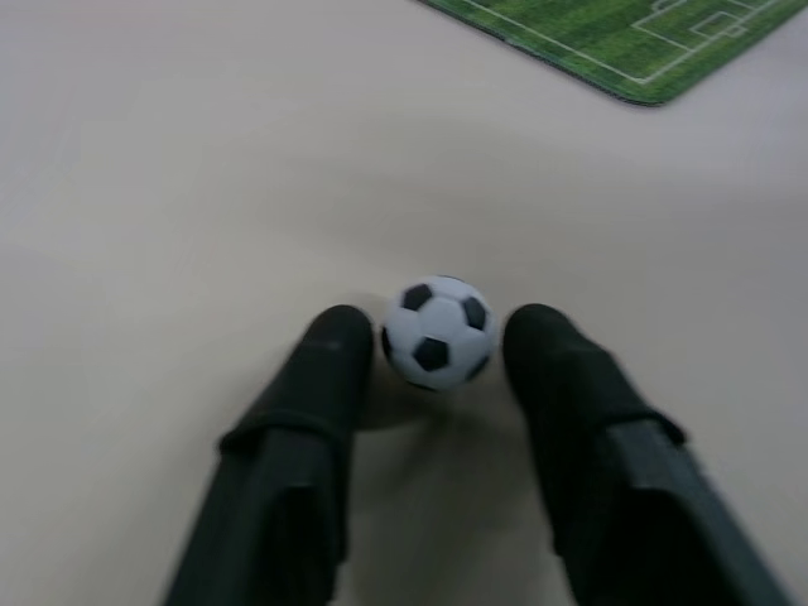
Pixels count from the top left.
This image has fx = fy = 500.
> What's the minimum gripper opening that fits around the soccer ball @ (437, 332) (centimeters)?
The soccer ball @ (437, 332): about 2.2 centimeters.
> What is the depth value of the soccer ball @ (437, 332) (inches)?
That's 3.7 inches.
